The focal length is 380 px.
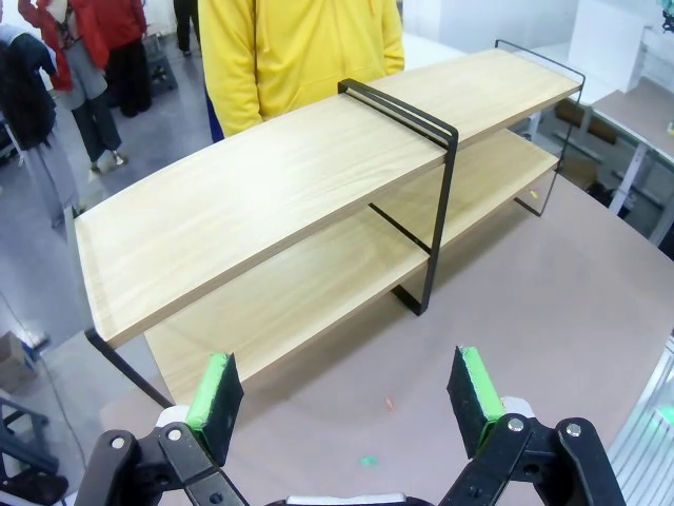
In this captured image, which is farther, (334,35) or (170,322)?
(334,35)

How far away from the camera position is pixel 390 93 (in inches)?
19.99

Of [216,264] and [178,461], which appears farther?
[216,264]

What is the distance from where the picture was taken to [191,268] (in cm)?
31.8

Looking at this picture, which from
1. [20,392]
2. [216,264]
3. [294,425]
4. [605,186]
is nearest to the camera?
[216,264]

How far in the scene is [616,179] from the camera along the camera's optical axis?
209.8 centimetres

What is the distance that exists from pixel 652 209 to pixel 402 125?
2485 millimetres

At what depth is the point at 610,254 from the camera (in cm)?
71.7

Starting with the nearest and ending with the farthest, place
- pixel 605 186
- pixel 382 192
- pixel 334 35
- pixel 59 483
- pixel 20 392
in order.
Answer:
pixel 382 192 → pixel 334 35 → pixel 59 483 → pixel 20 392 → pixel 605 186

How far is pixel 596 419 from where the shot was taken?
498mm

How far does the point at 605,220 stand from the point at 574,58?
4.789 ft

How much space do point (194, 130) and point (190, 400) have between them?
9.839ft

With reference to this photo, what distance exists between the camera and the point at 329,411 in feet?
1.842

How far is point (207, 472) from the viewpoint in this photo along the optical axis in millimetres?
78

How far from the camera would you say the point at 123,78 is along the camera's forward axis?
2.747m

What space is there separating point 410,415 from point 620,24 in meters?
2.061

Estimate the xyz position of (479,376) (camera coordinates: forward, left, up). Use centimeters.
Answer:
(11.3, -4.6, -3.8)

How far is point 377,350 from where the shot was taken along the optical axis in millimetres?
626

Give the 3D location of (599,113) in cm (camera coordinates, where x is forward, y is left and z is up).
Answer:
(131.3, -115.7, 63.9)

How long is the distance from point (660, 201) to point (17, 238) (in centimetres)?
470.6

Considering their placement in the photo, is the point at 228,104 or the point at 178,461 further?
the point at 228,104

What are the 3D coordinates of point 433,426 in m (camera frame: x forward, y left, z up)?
(0.534, -0.147, -0.256)

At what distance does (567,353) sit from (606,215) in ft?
1.447
